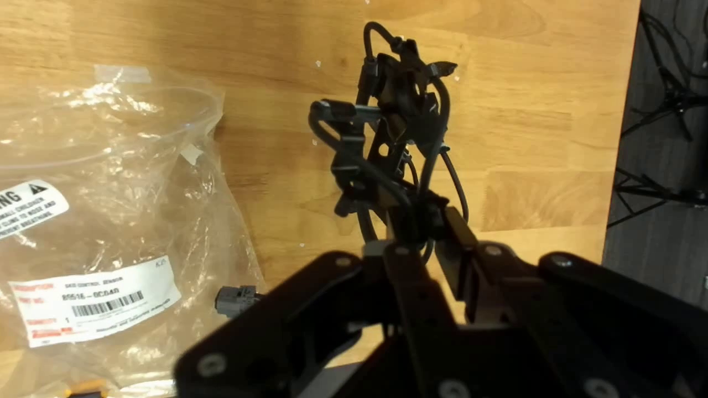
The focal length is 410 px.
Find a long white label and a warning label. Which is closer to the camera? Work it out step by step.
Long white label: at (97, 302), depth ≈ 27.8 cm
Warning label: at (30, 208), depth ≈ 24.0 cm
Compare the depths: 24.0 < 27.8
Closer: warning label
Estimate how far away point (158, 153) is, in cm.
35.1
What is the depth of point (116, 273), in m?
0.279
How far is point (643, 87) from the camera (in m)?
1.469
